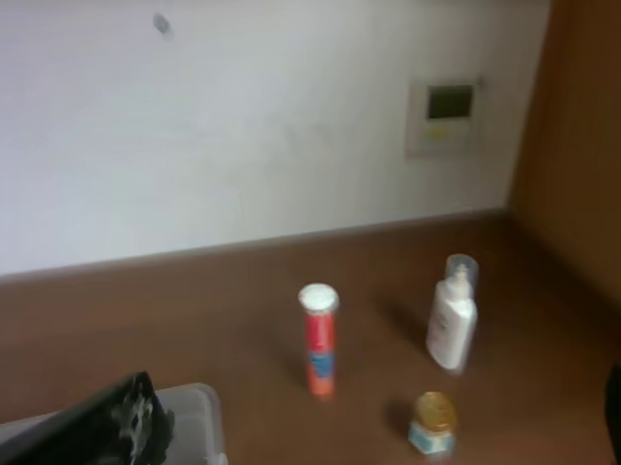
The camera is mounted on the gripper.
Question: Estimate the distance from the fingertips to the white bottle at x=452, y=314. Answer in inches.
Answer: Roughly 15.5 inches.

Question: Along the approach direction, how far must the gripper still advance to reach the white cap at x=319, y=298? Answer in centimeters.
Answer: Estimated 27.5 centimeters.

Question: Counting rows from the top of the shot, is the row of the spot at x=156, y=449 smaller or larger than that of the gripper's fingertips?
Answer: The row number is larger for the spot at x=156, y=449.

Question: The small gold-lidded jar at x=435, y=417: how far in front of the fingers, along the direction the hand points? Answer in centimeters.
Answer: About 22.7 centimeters along the axis.

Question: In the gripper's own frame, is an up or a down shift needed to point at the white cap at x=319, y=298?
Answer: It's down.

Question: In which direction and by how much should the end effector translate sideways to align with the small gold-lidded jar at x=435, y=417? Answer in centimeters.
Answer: 6.8 centimeters right, roughly.

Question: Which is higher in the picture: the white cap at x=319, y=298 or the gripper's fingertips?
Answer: In the picture, the white cap at x=319, y=298 appears higher than the gripper's fingertips.

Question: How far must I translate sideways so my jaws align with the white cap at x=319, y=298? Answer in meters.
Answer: About 0.041 meters left, I think.

